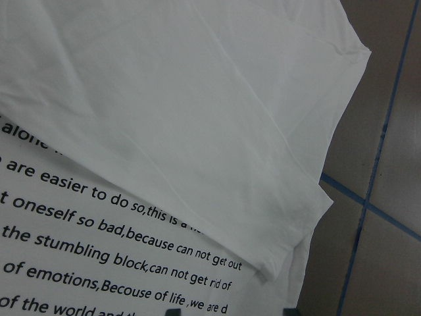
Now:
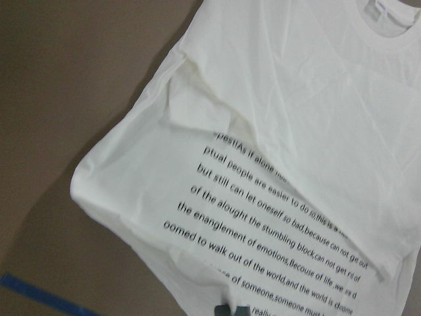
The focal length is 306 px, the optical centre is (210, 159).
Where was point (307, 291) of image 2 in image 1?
out of view
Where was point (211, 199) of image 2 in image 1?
out of view
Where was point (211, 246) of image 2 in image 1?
out of view
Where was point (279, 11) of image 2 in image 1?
out of view
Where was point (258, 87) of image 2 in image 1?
out of view
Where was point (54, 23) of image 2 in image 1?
out of view
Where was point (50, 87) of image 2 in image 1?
out of view
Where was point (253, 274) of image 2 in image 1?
out of view
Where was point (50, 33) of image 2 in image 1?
out of view
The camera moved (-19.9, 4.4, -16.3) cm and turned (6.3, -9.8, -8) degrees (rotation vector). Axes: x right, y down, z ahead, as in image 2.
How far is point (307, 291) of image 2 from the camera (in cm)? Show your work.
Same point in image 1: out of view, so can't triangulate
Depth by eye ≈ 40.5 cm
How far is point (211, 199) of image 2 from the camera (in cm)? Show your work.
Same point in image 1: out of view, so can't triangulate
Depth by eye ≈ 34.8 cm
